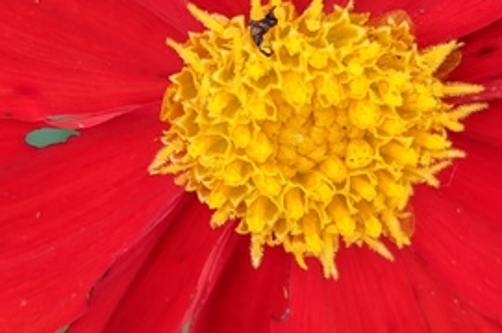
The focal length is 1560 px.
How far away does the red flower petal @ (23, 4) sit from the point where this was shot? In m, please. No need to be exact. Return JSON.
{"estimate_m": 0.13}

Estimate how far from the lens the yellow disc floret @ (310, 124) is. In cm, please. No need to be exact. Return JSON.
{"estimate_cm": 13}

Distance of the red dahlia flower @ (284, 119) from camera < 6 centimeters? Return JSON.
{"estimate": false}

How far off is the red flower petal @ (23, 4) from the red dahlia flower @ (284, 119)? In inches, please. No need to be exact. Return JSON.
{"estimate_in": 1}

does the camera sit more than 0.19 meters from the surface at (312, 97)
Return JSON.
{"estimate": false}

